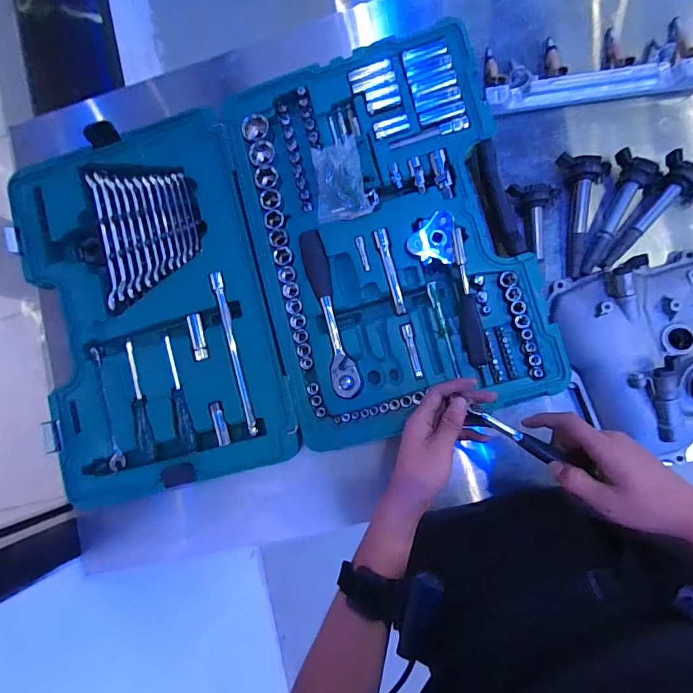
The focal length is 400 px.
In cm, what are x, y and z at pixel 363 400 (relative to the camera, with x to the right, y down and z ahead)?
(2.4, 7.8, 57.3)

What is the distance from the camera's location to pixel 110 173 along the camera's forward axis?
0.648 m

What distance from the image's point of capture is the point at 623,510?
339mm

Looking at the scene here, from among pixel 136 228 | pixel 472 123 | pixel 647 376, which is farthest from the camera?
pixel 136 228

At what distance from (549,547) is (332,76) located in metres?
0.667

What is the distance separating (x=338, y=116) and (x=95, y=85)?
981mm

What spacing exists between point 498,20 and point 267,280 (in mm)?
531

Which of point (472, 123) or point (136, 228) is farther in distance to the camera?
point (136, 228)

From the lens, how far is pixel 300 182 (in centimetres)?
61.7

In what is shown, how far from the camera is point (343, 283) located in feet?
1.938

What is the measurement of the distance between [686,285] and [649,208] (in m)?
0.125

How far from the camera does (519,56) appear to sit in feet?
2.066

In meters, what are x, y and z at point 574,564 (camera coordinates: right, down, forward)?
(0.207, 0.198, 0.363)

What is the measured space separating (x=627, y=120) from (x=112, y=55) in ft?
4.419

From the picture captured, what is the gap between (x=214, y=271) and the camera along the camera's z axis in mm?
617

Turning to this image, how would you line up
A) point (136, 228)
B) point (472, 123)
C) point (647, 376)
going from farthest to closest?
point (136, 228), point (472, 123), point (647, 376)

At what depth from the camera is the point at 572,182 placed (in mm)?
591

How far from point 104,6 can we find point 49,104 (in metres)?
0.382

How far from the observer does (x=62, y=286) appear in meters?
0.639

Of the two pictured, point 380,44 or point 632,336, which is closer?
point 632,336

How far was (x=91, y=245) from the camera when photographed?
65.4cm

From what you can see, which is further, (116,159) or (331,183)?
(116,159)

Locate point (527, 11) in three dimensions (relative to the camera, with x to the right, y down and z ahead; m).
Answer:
(0.271, -0.500, 0.627)
